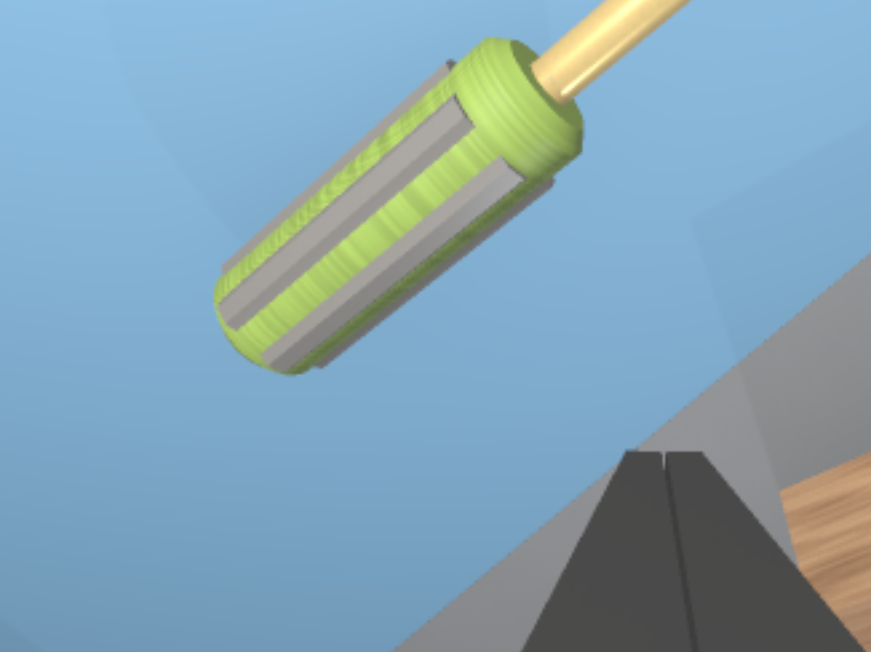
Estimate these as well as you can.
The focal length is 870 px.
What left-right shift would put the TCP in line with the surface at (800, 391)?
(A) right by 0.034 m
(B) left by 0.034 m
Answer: A
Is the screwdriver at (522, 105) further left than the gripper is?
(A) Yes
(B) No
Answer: A
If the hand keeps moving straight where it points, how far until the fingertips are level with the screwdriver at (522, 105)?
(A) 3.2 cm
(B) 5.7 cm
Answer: A
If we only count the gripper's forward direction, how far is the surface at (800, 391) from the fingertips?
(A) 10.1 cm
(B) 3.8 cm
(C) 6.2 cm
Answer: C
